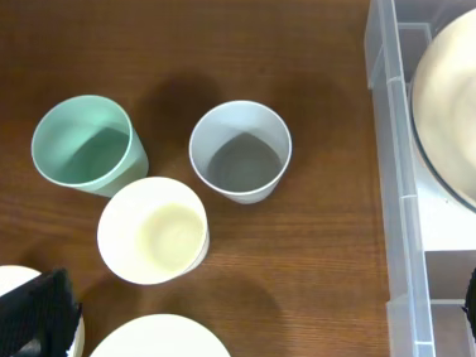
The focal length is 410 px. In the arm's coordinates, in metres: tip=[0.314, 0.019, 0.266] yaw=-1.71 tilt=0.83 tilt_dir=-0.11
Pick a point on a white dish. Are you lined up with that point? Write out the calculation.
White dish: pixel (162, 342)
Where the gripper would land if it went straight down: (281, 300)
Gap right in the picture ≈ -0.096 m
Gap up in the picture ≈ -0.035 m
Picture right, in the arm's axes = (cos(yaw), sin(yaw)) = (cos(-1.71), sin(-1.71)) = (-0.139, -0.990)
Picture up, in the arm's axes = (-sin(yaw), cos(yaw)) = (0.990, -0.139)
Move = gap right · picture right + gap up · picture up = -0.096 · (-0.139, -0.990) + (-0.035) · (0.990, -0.139) = (-0.021, 0.100) m
Target = tip + move = (0.314, 0.019) + (-0.021, 0.100) = (0.293, 0.119) m
Length of the move = √((-0.021)² + 0.100²) = 0.102 m
Lined up (within 0.02 m)? 0.102 ≥ 0.02, so no
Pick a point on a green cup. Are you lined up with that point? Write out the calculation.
Green cup: pixel (89, 155)
Where the gripper would land if it went straight down: (281, 300)
Gap right in the picture ≈ -0.180 m
Gap up in the picture ≈ 0.122 m
Picture right, in the arm's axes = (cos(yaw), sin(yaw)) = (cos(-1.71), sin(-1.71)) = (-0.139, -0.990)
Picture up, in the arm's axes = (-sin(yaw), cos(yaw)) = (0.990, -0.139)
Move = gap right · picture right + gap up · picture up = -0.180 · (-0.139, -0.990) + 0.122 · (0.990, -0.139) = (0.146, 0.161) m
Target = tip + move = (0.314, 0.019) + (0.146, 0.161) = (0.460, 0.180) m
Length of the move = √(0.146² + 0.161²) = 0.217 m
Lined up (within 0.02 m)? 0.217 ≥ 0.02, so no
